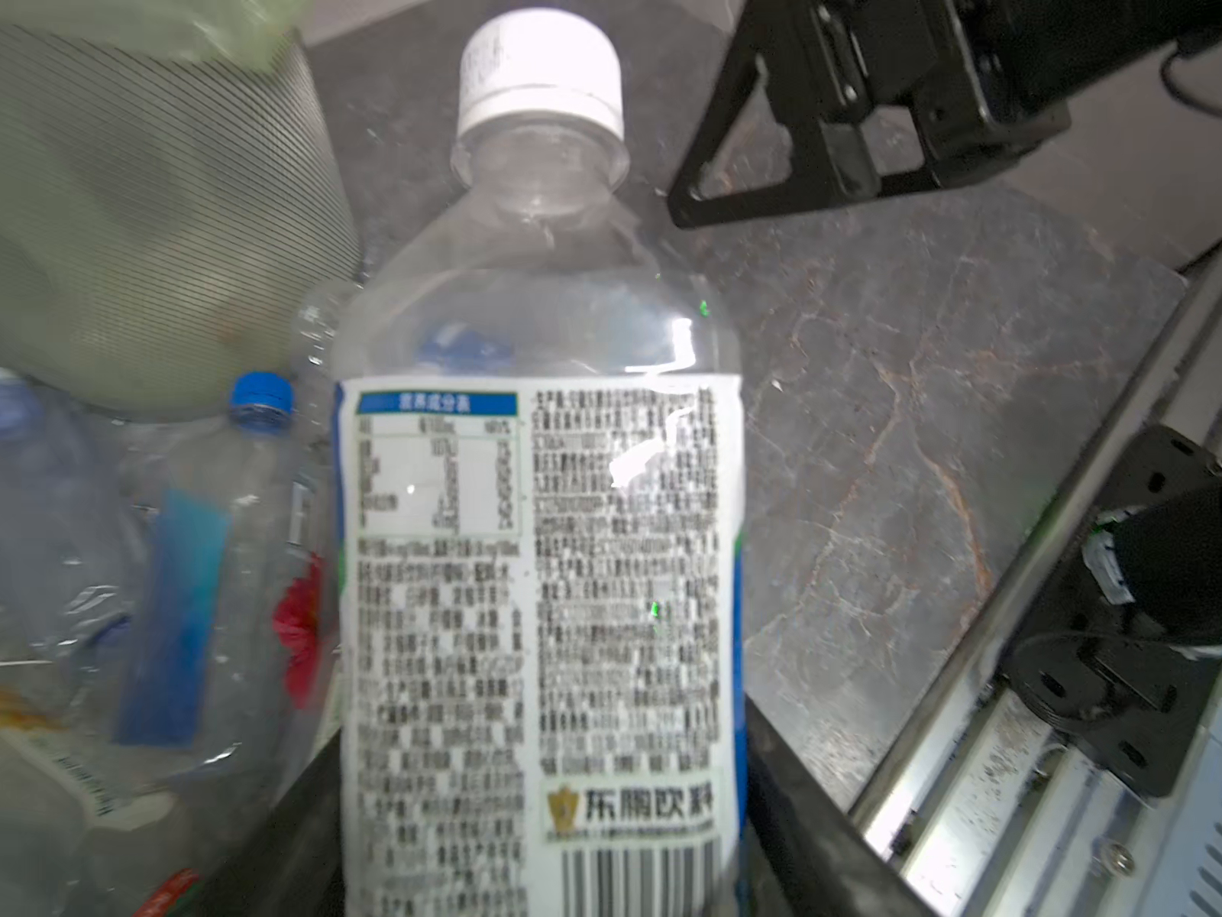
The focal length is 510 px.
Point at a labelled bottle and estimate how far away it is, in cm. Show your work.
Pixel: (536, 354)
Opposite edges: (339, 467), (742, 458)
Size in the image = √((742 − 339)² + (467 − 458)²) = 403 px
True size ≈ 5.2 cm
Distance from the camera = focal length × true size ÷ size in the image = 510 × 5.2 ÷ 403 = 6.6 cm
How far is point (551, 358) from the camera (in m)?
0.067
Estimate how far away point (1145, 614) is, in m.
0.252
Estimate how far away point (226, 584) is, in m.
0.212
